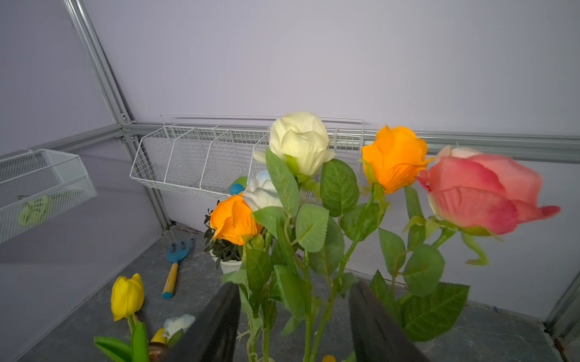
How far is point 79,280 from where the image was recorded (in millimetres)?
641

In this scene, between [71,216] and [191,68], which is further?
[71,216]

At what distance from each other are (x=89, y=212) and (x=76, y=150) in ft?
0.57

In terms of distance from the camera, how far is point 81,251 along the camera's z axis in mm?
640

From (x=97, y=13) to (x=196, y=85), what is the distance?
337 mm

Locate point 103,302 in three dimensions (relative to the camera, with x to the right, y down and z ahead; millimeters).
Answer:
(-514, 313, 606)

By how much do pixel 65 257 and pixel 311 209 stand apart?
0.80 m

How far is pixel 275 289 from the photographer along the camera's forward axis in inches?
8.72

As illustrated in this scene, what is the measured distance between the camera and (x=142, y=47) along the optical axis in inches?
22.15

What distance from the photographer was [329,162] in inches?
8.11

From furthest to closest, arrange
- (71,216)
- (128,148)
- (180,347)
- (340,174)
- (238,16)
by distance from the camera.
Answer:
(128,148)
(71,216)
(238,16)
(340,174)
(180,347)

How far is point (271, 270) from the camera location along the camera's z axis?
23.0cm

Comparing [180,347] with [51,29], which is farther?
[51,29]

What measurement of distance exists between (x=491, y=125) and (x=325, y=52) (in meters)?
0.31

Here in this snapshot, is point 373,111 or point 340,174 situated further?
point 373,111

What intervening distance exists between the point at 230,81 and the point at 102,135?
0.46m

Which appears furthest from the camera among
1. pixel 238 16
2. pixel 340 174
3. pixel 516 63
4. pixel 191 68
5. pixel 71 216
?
pixel 71 216

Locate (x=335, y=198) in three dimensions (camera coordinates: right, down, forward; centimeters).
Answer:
(4.4, 1.5, 20.7)

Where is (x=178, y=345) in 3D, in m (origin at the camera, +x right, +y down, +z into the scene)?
(-0.032, 0.044, 0.063)

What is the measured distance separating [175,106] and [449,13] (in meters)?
0.64

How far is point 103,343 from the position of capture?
0.927 ft

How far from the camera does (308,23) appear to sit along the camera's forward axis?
15.19 inches

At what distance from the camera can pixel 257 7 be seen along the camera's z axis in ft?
1.34
